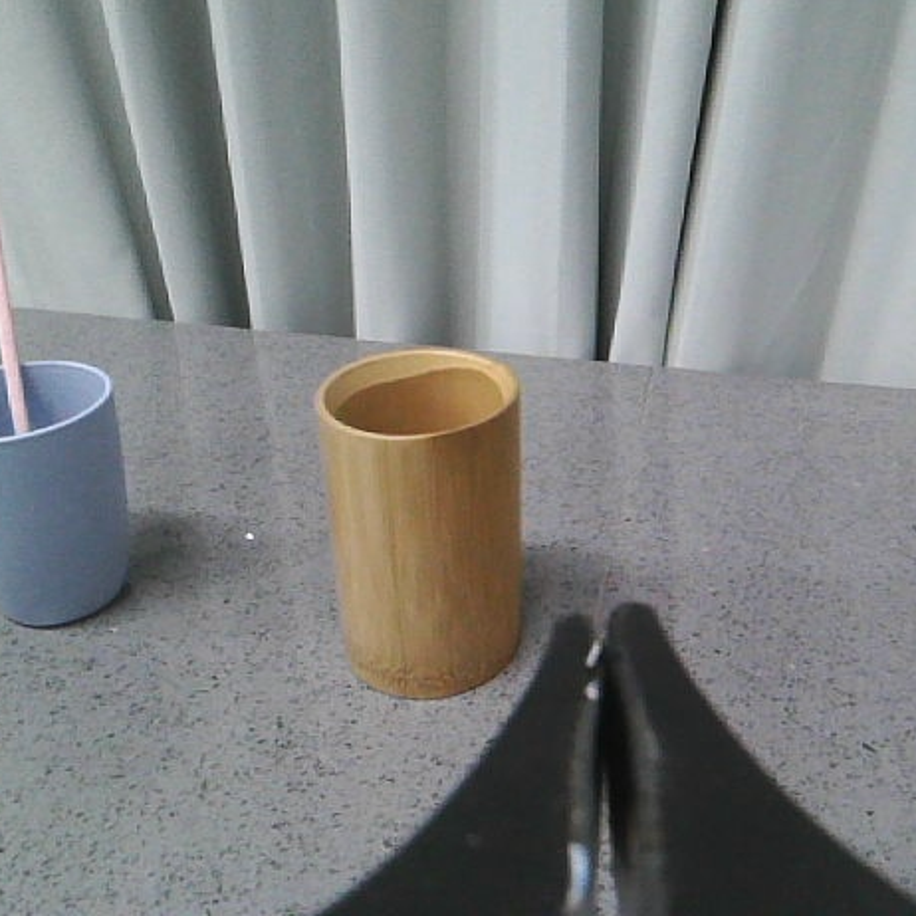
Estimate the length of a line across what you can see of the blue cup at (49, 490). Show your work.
True size ≈ 12.0 cm
Edges: (49, 361), (49, 625)
Size in the image = 625 − 361 = 264 px
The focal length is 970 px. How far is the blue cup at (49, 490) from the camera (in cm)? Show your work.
Depth = focal length × true size ÷ size in the image = 970 × 12.0 ÷ 264 = 44.1 cm
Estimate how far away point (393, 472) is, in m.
0.36
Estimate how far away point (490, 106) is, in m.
0.68
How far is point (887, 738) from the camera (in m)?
0.41
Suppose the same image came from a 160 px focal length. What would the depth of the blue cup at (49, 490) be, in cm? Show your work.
Depth = focal length × true size ÷ size in the image = 160 × 12.0 ÷ 264 = 7.3 cm
